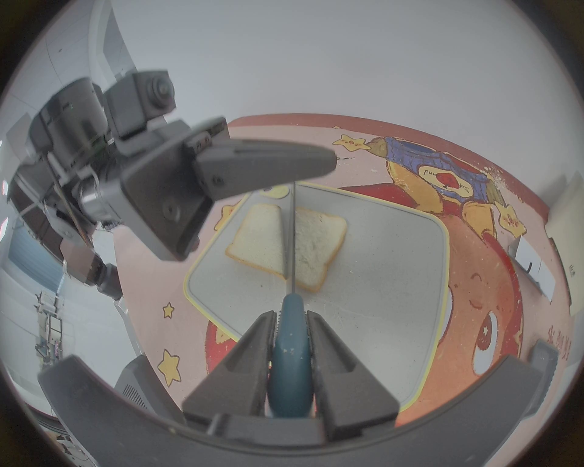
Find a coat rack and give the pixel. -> No coat rack visible.
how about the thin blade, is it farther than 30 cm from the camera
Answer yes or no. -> No.
